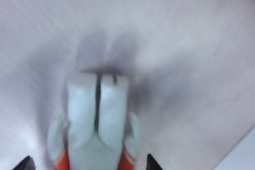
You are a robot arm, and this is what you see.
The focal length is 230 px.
Does the extended centerline of the gripper come within 3 centimeters of the doll near (x=98, y=120)?
A: Yes
B: No
A
